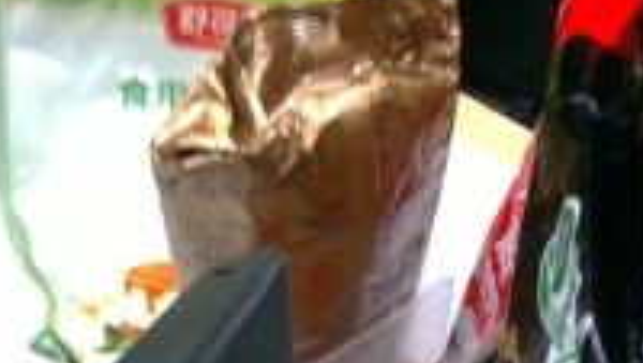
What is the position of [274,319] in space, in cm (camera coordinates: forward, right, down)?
(9.4, -0.6, 1.8)

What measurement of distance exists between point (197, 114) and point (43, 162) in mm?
118

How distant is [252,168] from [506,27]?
159.3 cm

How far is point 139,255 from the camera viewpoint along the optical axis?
26.2cm

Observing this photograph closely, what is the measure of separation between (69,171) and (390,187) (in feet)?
0.412

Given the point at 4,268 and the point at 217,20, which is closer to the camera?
the point at 217,20

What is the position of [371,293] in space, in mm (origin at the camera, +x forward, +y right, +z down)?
(227, 17, 37)

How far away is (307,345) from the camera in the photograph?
8.68 inches

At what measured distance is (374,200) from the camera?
0.629 ft

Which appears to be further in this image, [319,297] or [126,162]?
[126,162]

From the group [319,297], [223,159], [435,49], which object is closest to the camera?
[223,159]

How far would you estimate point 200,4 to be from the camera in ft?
0.861

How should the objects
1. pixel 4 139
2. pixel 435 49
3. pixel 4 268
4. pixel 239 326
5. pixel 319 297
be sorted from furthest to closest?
pixel 4 268 → pixel 4 139 → pixel 319 297 → pixel 435 49 → pixel 239 326

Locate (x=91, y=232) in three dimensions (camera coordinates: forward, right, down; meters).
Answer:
(0.263, -0.078, 0.019)

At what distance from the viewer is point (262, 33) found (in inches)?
6.56

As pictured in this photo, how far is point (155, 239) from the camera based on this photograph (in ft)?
0.868

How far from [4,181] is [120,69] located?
54 mm

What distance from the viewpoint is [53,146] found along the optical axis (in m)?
0.260

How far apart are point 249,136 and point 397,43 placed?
47 mm

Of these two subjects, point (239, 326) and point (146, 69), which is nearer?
point (239, 326)

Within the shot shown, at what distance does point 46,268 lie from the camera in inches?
10.37

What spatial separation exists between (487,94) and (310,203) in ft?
5.463

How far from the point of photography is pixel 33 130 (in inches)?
10.13
